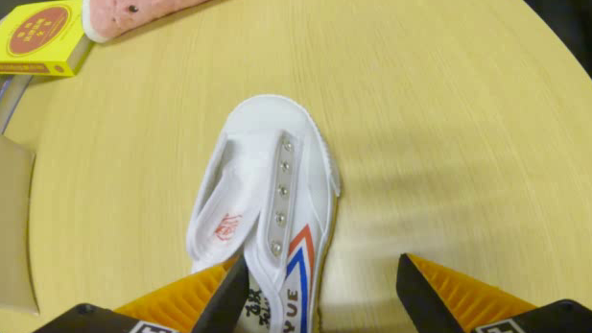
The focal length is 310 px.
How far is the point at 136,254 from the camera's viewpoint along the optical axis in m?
0.240

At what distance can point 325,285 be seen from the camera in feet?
0.664

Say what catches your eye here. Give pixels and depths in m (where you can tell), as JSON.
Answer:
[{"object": "small yellow box", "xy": [32, 36]}, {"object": "white shoe", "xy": [272, 207], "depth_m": 0.170}, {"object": "round wooden table", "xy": [474, 111], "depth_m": 0.233}]

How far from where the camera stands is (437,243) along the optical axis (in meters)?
0.198

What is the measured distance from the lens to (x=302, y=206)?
0.186m

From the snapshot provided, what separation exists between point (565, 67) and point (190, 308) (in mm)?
403

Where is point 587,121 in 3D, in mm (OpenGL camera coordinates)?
(286, 38, -199)

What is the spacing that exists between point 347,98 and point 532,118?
177 millimetres

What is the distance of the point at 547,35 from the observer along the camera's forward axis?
0.818ft

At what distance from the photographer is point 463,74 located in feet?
0.823

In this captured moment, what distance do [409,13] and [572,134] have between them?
0.784 feet

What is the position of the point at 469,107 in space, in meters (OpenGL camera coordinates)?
(0.152, 0.055, -0.236)

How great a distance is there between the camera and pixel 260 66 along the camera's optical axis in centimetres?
30.1

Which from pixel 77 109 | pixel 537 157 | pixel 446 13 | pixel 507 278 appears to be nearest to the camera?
pixel 507 278

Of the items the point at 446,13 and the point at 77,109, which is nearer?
the point at 446,13

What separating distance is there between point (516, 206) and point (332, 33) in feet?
0.882

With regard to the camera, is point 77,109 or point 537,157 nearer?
point 537,157

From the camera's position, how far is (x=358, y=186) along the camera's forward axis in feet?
0.750
